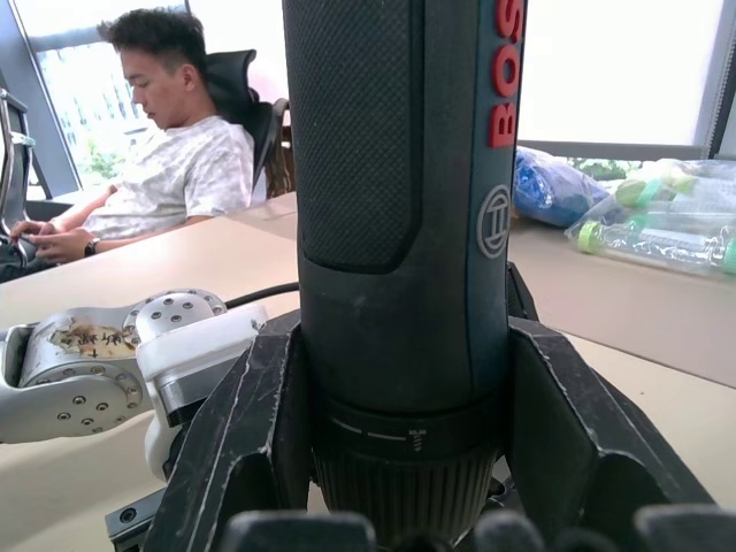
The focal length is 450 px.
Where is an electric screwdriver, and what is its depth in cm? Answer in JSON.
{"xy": [405, 85], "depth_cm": 5.8}
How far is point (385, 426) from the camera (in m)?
0.073
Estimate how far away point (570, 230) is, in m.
0.513
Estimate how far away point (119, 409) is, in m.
0.227
